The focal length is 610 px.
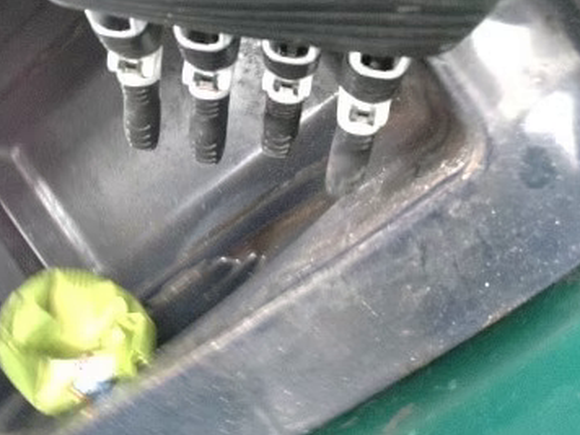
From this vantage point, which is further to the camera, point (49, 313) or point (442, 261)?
point (49, 313)

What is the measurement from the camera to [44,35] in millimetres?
366

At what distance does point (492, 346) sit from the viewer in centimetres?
15.2

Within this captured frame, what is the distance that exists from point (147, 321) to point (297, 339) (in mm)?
77

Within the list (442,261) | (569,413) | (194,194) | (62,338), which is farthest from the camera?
(194,194)

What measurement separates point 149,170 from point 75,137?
6.4 centimetres

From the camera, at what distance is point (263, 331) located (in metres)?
0.155

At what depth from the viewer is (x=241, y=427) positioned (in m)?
0.161

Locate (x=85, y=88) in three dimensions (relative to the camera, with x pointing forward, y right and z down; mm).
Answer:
(416, -147, -92)

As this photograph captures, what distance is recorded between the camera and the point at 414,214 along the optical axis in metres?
0.144

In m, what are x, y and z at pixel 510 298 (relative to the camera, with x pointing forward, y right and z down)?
(0.145, 0.055, 0.020)

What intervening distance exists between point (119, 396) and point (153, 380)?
0.013 meters

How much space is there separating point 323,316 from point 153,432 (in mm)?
60

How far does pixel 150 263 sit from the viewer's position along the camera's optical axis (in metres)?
0.430

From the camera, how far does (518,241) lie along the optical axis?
14.2cm

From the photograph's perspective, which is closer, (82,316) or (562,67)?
(562,67)

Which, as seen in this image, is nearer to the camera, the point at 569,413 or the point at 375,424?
the point at 569,413

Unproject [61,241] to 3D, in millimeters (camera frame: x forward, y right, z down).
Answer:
(451, -177, 20)

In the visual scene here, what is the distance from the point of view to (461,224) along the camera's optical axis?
0.468 feet

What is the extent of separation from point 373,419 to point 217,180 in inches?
10.66

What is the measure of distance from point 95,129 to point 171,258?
110 millimetres

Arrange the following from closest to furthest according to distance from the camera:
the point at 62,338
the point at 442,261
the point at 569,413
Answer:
the point at 569,413
the point at 442,261
the point at 62,338

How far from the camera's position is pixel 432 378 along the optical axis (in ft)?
0.518
